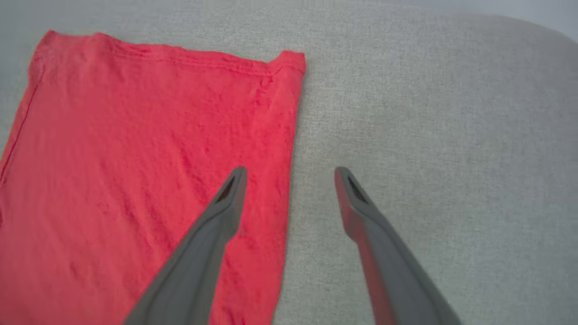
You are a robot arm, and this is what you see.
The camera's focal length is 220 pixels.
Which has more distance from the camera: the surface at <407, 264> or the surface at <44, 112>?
surface at <44, 112>
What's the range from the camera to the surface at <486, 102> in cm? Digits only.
20.5
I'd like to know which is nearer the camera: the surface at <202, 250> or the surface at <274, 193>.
surface at <202, 250>
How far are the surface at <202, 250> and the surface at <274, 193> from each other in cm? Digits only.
12.8
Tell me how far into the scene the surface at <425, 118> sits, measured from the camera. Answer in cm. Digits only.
20.3
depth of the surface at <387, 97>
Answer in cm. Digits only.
20.6
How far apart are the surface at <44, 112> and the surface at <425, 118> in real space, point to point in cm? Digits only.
38.3
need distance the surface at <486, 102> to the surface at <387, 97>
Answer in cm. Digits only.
9.7
